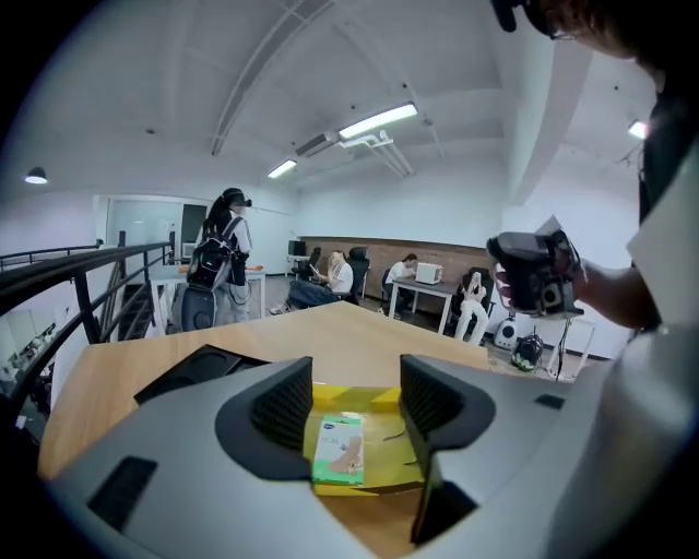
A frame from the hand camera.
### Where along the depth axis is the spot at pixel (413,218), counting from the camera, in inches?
around 119.8 in

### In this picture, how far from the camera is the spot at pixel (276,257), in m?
around 5.217 m

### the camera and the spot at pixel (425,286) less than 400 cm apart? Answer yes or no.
yes

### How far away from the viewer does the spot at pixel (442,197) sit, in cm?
around 263.4 cm

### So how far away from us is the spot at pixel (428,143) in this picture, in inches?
around 93.0 in

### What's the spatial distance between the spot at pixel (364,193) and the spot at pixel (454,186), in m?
around 2.014 m

